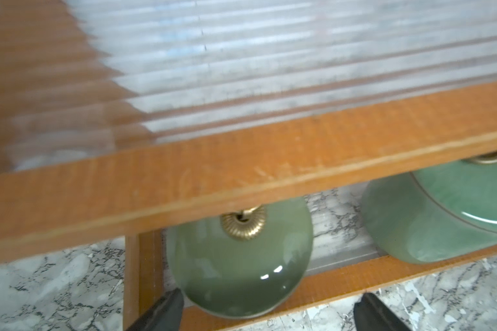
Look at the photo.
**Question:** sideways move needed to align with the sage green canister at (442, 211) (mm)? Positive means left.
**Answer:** -88

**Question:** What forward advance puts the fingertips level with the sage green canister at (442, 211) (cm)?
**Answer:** 2.8

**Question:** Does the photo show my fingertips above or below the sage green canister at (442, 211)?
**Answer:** below

